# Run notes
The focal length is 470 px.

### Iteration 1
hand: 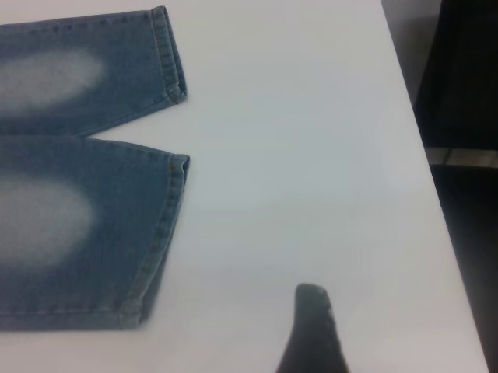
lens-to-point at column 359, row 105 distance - 52 centimetres
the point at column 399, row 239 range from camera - 43 centimetres
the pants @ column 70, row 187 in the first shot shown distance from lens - 48 centimetres

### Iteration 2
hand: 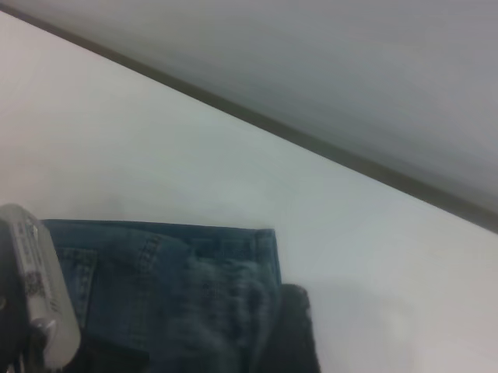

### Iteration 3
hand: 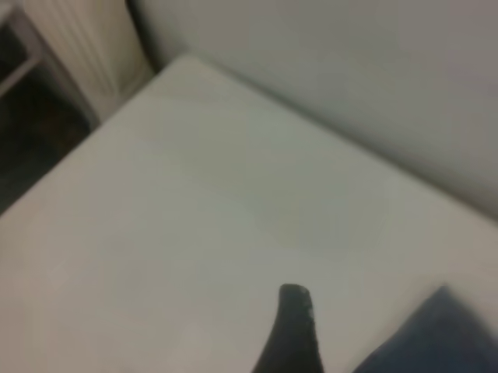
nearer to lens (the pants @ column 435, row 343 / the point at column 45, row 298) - The pants @ column 435, row 343
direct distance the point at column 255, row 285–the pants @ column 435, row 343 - 23 centimetres
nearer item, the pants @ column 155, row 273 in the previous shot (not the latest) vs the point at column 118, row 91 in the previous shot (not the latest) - The pants @ column 155, row 273 in the previous shot (not the latest)
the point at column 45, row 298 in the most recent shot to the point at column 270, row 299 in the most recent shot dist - 34 centimetres
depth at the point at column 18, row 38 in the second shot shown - 51 centimetres
